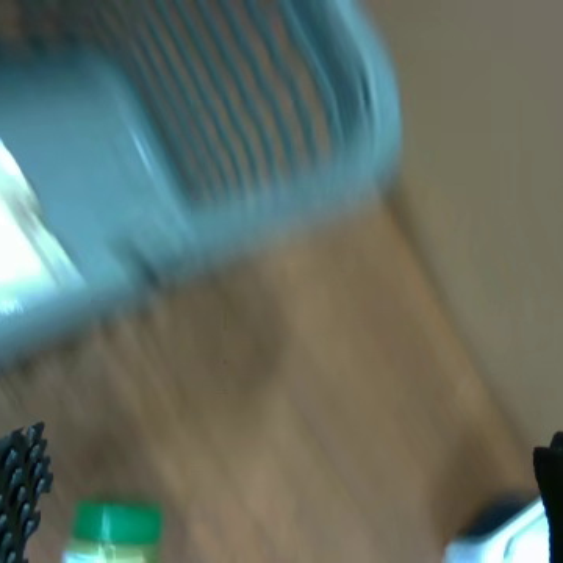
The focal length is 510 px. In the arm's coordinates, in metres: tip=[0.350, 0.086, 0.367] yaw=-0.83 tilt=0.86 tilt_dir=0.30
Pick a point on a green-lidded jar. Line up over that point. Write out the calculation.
Green-lidded jar: at (119, 529)
Where the gripper would land: (82, 440)
Offset right in the picture ≈ 0.026 m
Offset up in the picture ≈ -0.060 m
Picture right, in the arm's axes = (cos(yaw), sin(yaw)) = (cos(-0.83), sin(-0.83)) = (0.675, -0.738)
Picture up, in the arm's axes = (-sin(yaw), cos(yaw)) = (0.738, 0.675)
Move = offset right × picture right + offset up × picture up = 0.026 × (0.675, -0.738) + (-0.060) × (0.738, 0.675) = (-0.027, -0.060) m
Target = tip + move = (0.350, 0.086) + (-0.027, -0.060) = (0.323, 0.026) m
Length of the move = √((-0.027)² + (-0.060)²) = 0.066 m
Lined up before moving (within 0.02 m)? 0.066 ≥ 0.02, so no
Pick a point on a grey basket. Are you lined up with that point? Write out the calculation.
Grey basket: at (191, 116)
Where the gripper would land: (82, 440)
Offset right in the picture ≈ 0.039 m
Offset up in the picture ≈ 0.252 m
Picture right, in the arm's axes = (cos(yaw), sin(yaw)) = (cos(-0.83), sin(-0.83)) = (0.675, -0.738)
Picture up, in the arm's axes = (-sin(yaw), cos(yaw)) = (0.738, 0.675)
Move = offset right × picture right + offset up × picture up = 0.039 × (0.675, -0.738) + 0.252 × (0.738, 0.675) = (0.212, 0.141) m
Target = tip + move = (0.350, 0.086) + (0.212, 0.141) = (0.562, 0.227) m
Length of the move = √(0.212² + 0.141²) = 0.255 m
Lined up (within 0.02 m)? 0.255 ≥ 0.02, so no
